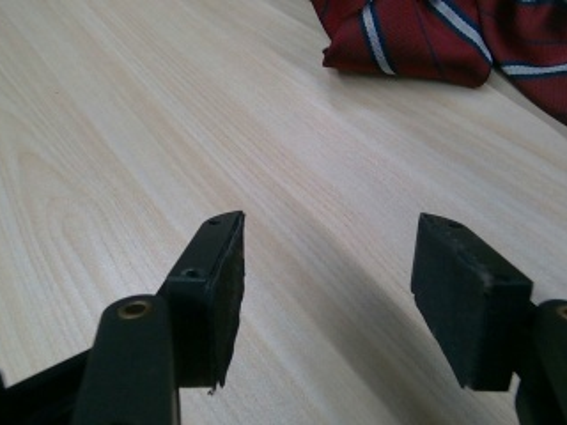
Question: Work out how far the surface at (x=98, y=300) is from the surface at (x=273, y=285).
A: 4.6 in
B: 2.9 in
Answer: B

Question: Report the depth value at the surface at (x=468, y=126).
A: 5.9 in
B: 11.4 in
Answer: A

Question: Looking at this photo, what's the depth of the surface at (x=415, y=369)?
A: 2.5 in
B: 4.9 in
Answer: B

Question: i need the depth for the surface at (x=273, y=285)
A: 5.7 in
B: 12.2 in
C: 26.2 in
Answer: A

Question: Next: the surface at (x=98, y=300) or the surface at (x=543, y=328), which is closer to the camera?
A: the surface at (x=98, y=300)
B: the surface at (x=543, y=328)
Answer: B

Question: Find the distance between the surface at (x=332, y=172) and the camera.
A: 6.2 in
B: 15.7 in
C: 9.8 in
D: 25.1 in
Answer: A

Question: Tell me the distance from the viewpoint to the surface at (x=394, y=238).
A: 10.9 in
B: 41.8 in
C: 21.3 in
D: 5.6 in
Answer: D

